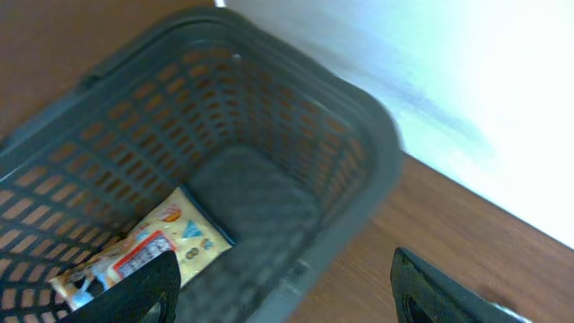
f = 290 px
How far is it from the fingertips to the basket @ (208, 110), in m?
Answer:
~0.383 metres
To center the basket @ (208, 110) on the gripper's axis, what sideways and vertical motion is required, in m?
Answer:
0.121 metres left / 0.052 metres down
